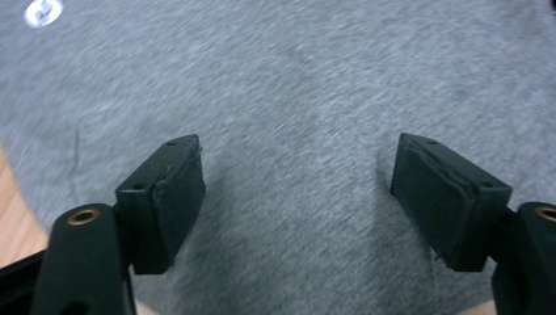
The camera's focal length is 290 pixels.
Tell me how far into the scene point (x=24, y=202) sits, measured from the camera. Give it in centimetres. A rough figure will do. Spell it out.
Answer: Eleven centimetres
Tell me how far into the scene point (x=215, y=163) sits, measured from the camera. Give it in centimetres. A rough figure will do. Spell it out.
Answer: Ten centimetres
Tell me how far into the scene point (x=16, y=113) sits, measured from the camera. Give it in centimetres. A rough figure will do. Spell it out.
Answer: Thirteen centimetres
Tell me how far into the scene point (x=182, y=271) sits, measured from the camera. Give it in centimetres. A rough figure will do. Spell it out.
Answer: Nine centimetres
